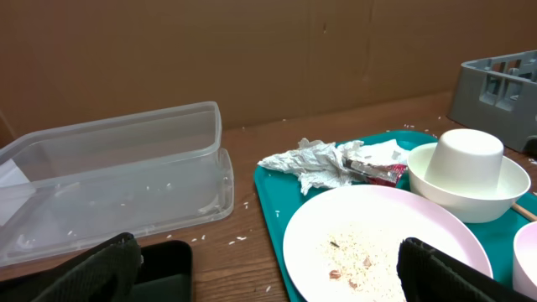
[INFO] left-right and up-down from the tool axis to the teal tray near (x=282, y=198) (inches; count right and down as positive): [0.7, 6.0]
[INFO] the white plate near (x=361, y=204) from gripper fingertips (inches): 10.3
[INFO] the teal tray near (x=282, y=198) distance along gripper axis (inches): 9.5
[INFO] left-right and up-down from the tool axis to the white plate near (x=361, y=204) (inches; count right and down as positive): [4.4, 5.1]
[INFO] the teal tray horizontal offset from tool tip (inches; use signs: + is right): 0.7
